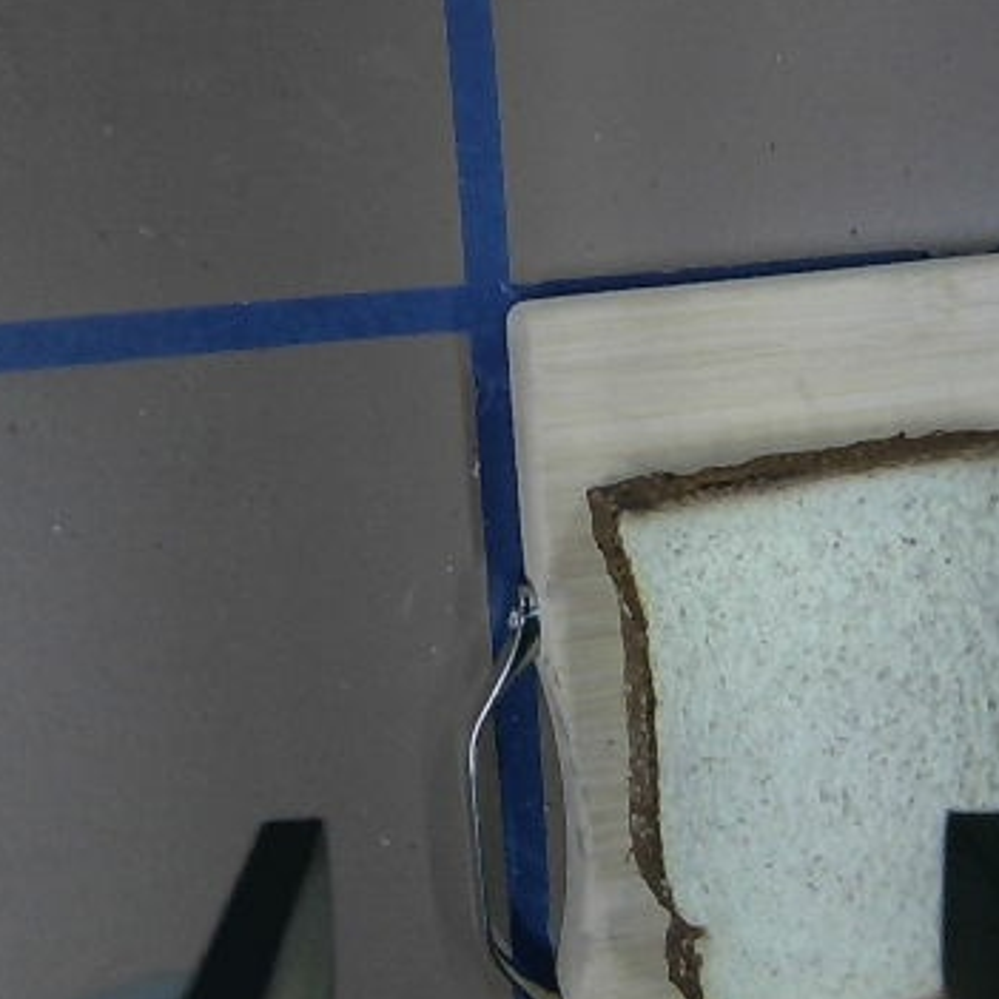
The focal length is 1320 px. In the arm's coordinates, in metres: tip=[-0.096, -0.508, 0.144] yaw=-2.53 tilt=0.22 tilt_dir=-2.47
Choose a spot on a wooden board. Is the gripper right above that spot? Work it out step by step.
Wooden board: pixel (869, 351)
Going straight down, the gripper lands at: (451, 604)
Offset right in the image ≈ 0.094 m
Offset up in the image ≈ 0.055 m
Image right, in the arm's axes = (cos(yaw), sin(yaw)) = (cos(-2.53), sin(-2.53)) = (-0.819, -0.574)
Image up, in the arm's axes = (-sin(yaw), cos(yaw)) = (0.574, -0.819)
Move = offset right * image right + offset up * image up = 0.094 * (-0.819, -0.574) + 0.055 * (0.574, -0.819) = (-0.045, -0.099) m
Target = tip + move = (-0.096, -0.508) + (-0.045, -0.099) = (-0.141, -0.607) m
Length of the move = sqrt((-0.045)^2 + (-0.099)^2) = 0.109 m
Lined up (within 0.02 m)? 0.109 >= 0.02, so no
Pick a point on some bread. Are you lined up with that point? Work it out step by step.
Bread: pixel (846, 721)
Going straight down, the gripper lands at: (451, 604)
Offset right in the image ≈ 0.086 m
Offset up in the image ≈ -0.027 m
Image right, in the arm's axes = (cos(yaw), sin(yaw)) = (cos(-2.53), sin(-2.53)) = (-0.819, -0.574)
Image up, in the arm's axes = (-sin(yaw), cos(yaw)) = (0.574, -0.819)
Move = offset right * image right + offset up * image up = 0.086 * (-0.819, -0.574) + (-0.027) * (0.574, -0.819) = (-0.086, -0.027) m
Target = tip + move = (-0.096, -0.508) + (-0.086, -0.027) = (-0.182, -0.535) m
Length of the move = sqrt((-0.086)^2 + (-0.027)^2) = 0.090 m
Lined up (within 0.02 m)? 0.090 >= 0.02, so no
